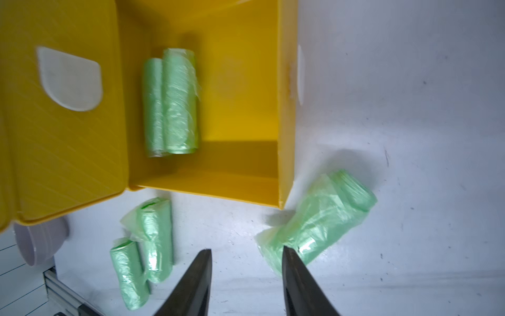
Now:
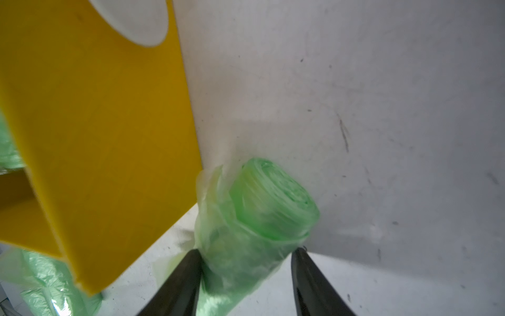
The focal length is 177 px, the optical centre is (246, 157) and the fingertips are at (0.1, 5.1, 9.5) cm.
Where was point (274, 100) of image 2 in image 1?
[348, 136]
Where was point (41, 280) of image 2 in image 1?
[148, 236]
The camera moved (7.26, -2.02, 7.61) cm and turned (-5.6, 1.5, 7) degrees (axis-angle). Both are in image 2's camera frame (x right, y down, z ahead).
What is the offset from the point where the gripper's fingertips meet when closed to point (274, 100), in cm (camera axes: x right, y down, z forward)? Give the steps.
In image 1: (348, 136)
Lens distortion: small
Corrected for the turn = (348, 136) rotated by (5.6, -1.5, -7) degrees = (339, 107)
Shift in x = 339 - 274 = 65 px
Pixels from centre = 339 - 246 = 93 px
Depth = (focal length * move right - pixels from centre * move ahead) / shift = (177 * 7.26 - 93 * 7.61) / 65 = (1285.02 - 707.73) / 65 = 577.29 / 65 = 8.9 cm
Right of the camera ~ 1.4 cm
Down from the camera ~ -2.7 cm
Offset = (right, down, depth) - fingertips = (1.4, -2.7, 8.9) - (0.1, 5.1, 9.5) = (1.3, -7.8, -0.6) cm
Would closing now pinch that exact spot? no
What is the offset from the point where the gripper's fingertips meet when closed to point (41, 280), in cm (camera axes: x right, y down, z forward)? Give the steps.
In image 1: (148, 236)
Lens distortion: small
Corrected for the turn = (148, 236) rotated by (5.6, -1.5, -7) degrees = (155, 228)
Shift in x = 155 - 41 = 114 px
Pixels from centre = 155 - 246 = -91 px
Depth = (focal length * move right - pixels from centre * move ahead) / shift = (177 * 7.26 - (-91) * 7.61) / 114 = (1285.02 - (-692.51)) / 114 = 1977.53 / 114 = 17.3 cm
Right of the camera ~ -20.2 cm
Down from the camera ~ 11.2 cm
Offset = (right, down, depth) - fingertips = (-20.2, 11.2, 17.3) - (0.1, 5.1, 9.5) = (-20.3, 6.1, 7.8) cm
Would closing now pinch that exact spot? no
